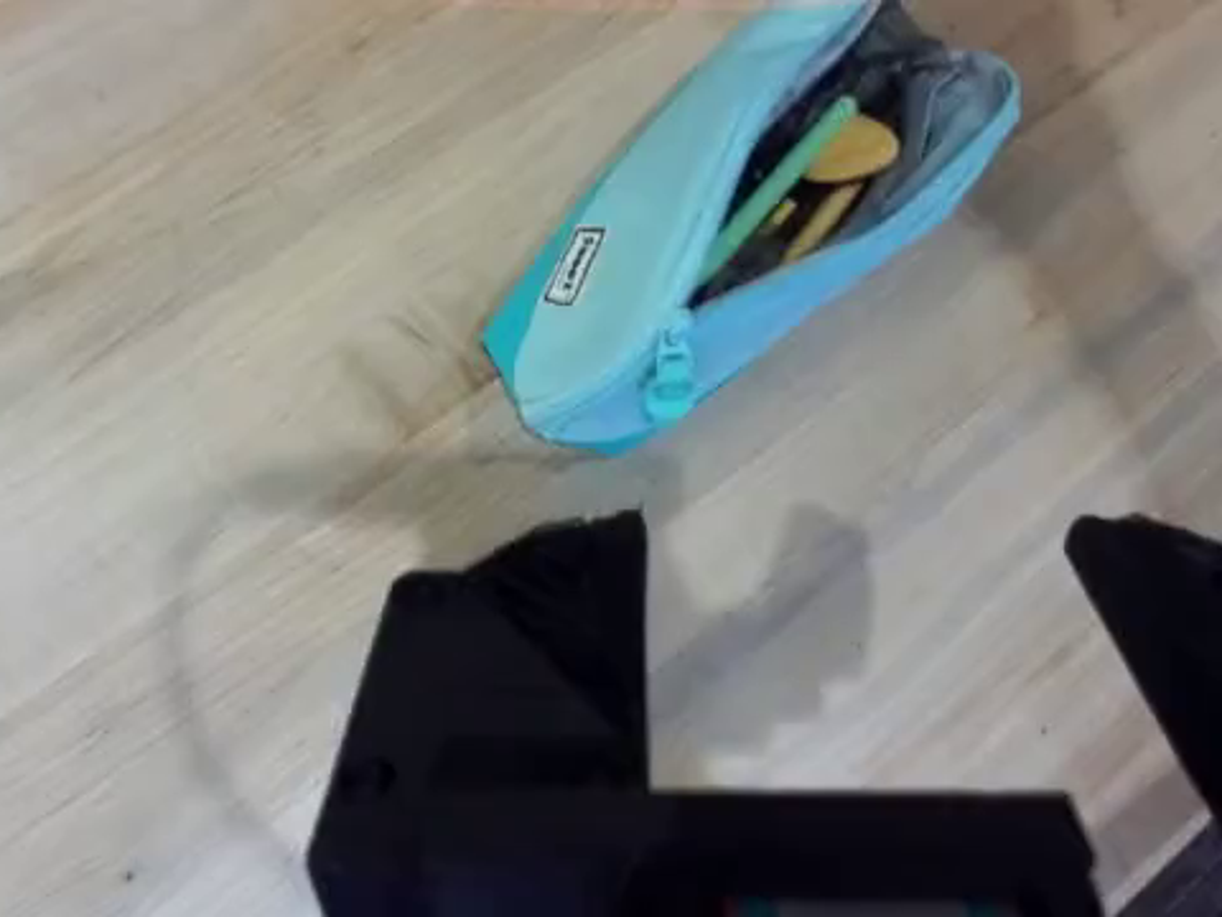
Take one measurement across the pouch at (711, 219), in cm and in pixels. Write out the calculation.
Physical size ≈ 22.8 cm
Edges: (502, 377), (944, 45)
Size in the image = sqrt((944 - 502)^2 + (377 - 45)^2) = 553 px
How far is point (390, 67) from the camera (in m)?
0.387
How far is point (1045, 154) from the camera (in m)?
0.445
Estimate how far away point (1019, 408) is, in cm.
43.3
